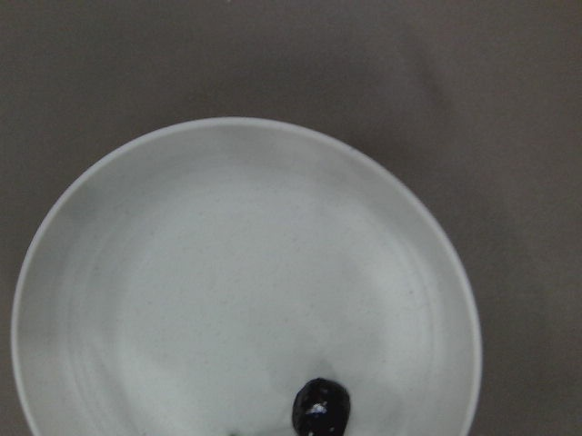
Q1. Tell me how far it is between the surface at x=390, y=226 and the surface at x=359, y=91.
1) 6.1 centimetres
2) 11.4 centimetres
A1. 1) 6.1 centimetres

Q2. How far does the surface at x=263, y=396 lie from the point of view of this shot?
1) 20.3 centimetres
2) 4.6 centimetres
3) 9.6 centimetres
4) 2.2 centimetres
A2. 1) 20.3 centimetres

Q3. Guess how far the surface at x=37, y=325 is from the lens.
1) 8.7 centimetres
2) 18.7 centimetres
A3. 2) 18.7 centimetres

